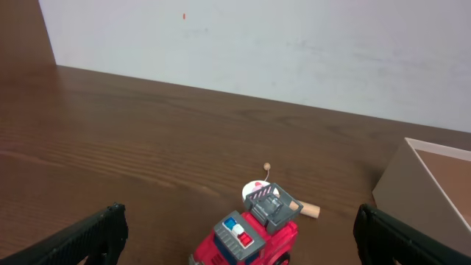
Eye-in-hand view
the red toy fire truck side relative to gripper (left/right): right
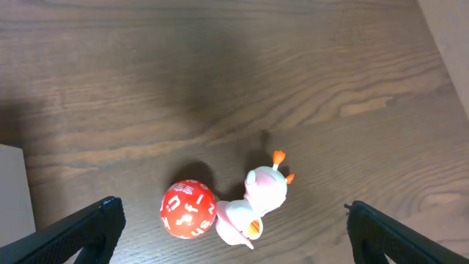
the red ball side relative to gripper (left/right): left
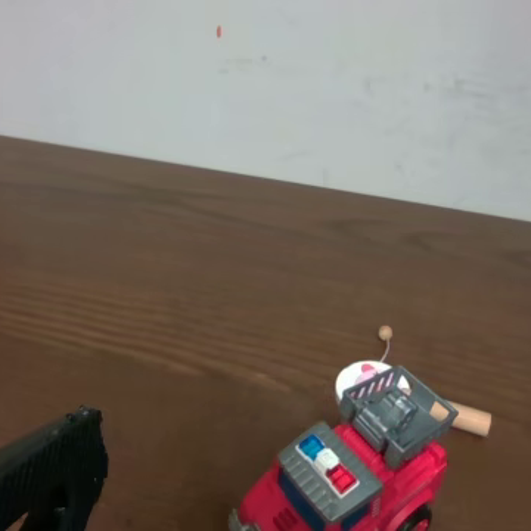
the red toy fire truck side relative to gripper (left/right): right
